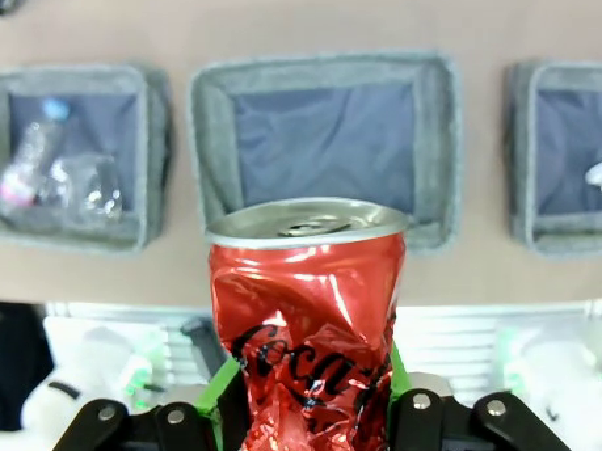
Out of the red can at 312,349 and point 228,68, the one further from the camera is point 228,68.
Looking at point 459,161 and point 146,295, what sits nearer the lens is point 459,161.
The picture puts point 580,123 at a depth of 53 cm.
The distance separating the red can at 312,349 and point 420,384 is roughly 3 cm.
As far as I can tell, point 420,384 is 12 cm from the camera.
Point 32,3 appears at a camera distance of 54 cm.
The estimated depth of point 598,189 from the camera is 55 cm.
